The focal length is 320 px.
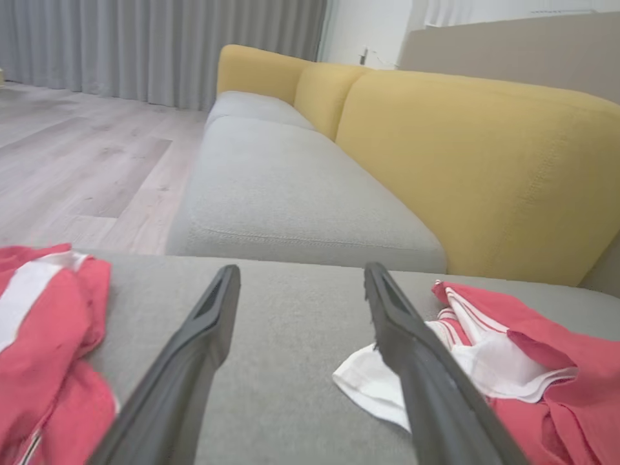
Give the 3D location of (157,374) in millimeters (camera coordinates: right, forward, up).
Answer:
(-33, 65, -31)

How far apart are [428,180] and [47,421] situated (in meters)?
0.85

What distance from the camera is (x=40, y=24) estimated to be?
272.6 centimetres

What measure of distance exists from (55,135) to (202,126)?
1181 mm

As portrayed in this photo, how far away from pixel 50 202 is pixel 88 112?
65.79 inches

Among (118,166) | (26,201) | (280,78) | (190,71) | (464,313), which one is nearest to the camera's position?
(464,313)

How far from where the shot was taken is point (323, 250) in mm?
580

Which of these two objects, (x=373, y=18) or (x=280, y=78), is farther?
(x=280, y=78)

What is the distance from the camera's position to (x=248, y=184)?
26.39 inches

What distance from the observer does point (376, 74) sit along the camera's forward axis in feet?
4.31

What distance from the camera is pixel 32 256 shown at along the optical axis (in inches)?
10.61

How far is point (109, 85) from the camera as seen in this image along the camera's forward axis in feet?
10.09

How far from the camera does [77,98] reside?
2.78 m

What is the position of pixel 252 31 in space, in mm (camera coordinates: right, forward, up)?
(-574, 3180, 2003)

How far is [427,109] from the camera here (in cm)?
89.7

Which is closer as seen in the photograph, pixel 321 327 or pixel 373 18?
pixel 321 327

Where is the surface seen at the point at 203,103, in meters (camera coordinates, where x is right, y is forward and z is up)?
(-1.132, 3.363, 1.366)

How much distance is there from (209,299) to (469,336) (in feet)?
0.94

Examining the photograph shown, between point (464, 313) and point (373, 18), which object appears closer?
point (464, 313)

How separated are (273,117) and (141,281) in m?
1.45

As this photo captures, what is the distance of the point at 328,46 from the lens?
9.769 feet

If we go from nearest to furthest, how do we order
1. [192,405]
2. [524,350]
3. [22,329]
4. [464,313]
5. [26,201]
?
[192,405]
[22,329]
[524,350]
[464,313]
[26,201]

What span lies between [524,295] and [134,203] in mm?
1301
